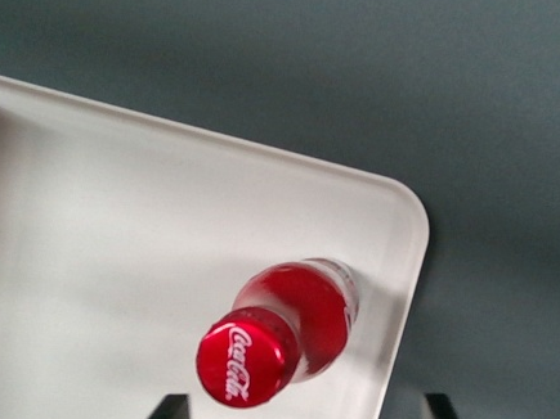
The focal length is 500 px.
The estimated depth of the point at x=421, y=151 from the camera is 32 cm.
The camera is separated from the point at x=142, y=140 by 35 cm.
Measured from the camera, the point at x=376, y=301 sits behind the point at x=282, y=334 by 16 cm.
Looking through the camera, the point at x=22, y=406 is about 35 cm away.
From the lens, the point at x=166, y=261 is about 34 cm away.
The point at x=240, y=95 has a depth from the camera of 34 cm.
